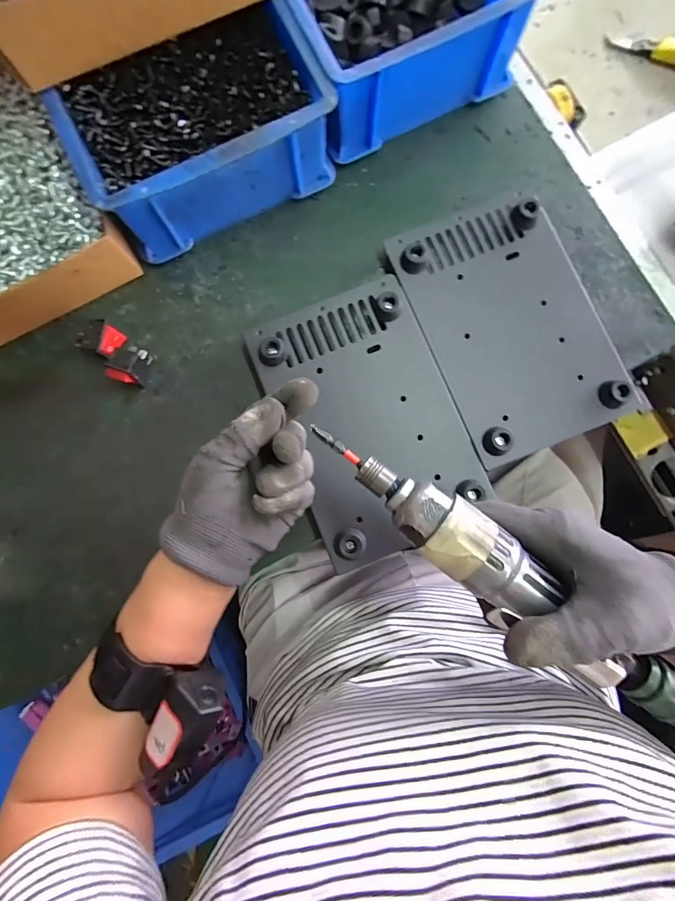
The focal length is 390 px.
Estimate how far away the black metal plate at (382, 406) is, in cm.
34.1
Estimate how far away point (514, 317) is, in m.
0.337
